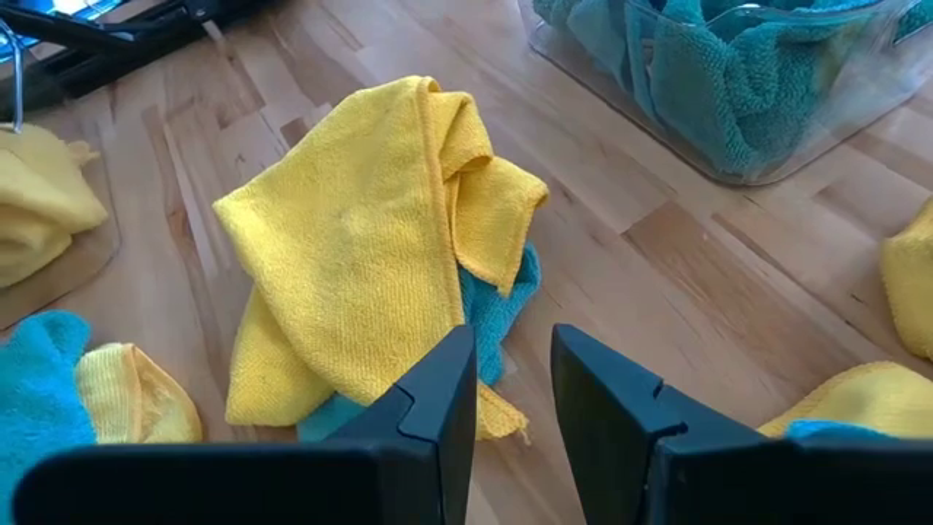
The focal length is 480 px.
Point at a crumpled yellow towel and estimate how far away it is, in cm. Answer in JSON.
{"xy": [366, 235], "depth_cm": 23.6}
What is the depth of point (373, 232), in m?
0.23
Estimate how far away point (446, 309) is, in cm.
21.4
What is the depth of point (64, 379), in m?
0.23
